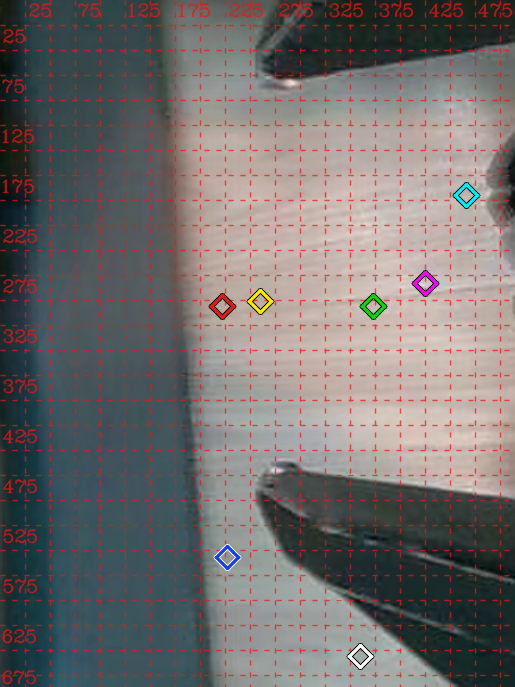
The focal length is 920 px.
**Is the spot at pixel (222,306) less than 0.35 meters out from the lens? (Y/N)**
N

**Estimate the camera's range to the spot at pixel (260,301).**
0.594 meters

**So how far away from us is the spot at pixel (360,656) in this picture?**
0.574 meters

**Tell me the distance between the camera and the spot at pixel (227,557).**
0.601 meters

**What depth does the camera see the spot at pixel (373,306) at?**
0.571 meters

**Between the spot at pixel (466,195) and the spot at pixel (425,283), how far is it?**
0.056 meters

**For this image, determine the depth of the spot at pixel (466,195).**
0.552 meters

